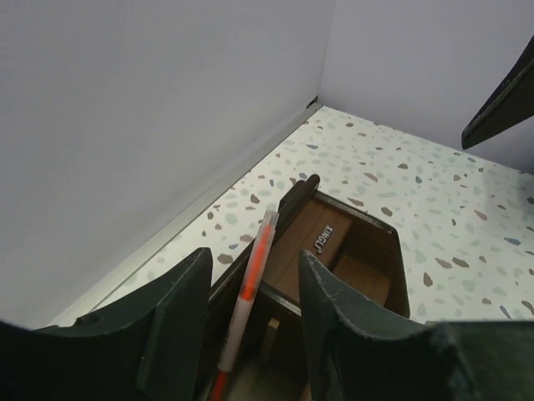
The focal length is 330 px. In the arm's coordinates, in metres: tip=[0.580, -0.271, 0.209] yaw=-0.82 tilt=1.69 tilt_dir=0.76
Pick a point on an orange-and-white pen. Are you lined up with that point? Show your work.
Orange-and-white pen: pixel (249, 294)
Going straight down, the gripper lands at: (252, 374)
Offset right in the picture: about -0.003 m
Offset up in the picture: about 0.011 m
Picture right, in the arm's axes = (cos(yaw), sin(yaw)) = (cos(-0.82), sin(-0.82)) = (0.682, -0.731)
Picture up, in the arm's axes = (-sin(yaw), cos(yaw)) = (0.731, 0.682)
Move = offset right * picture right + offset up * picture up = -0.003 * (0.682, -0.731) + 0.011 * (0.731, 0.682) = (0.006, 0.010) m
Target = tip + move = (0.580, -0.271) + (0.006, 0.010) = (0.586, -0.261) m
Length of the move = sqrt(0.006^2 + 0.010^2) = 0.012 m
Lined up (within 0.02 m)? 0.012 < 0.02, so yes
